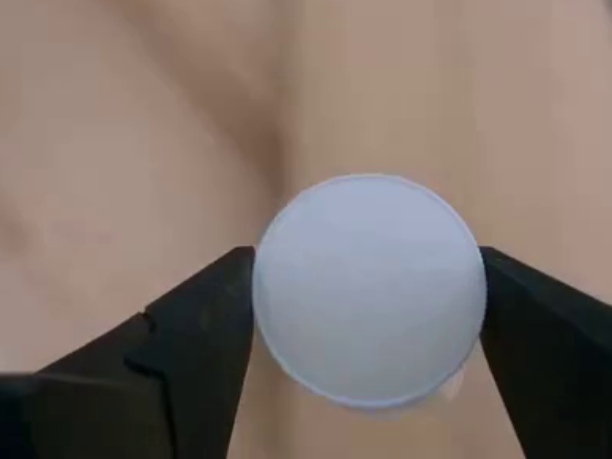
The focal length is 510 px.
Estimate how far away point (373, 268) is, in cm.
9.7
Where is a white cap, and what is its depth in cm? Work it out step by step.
Position in the image: (368, 284)
Edges: (369, 175), (369, 407)
Size in pixels = 407 - 175 = 232 px
Real size ≈ 4.3 cm
Depth = focal length · real size / size in pixels = 510 · 4.3 / 232 = 9.5 cm
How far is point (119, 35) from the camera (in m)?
0.301
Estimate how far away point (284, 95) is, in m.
0.308
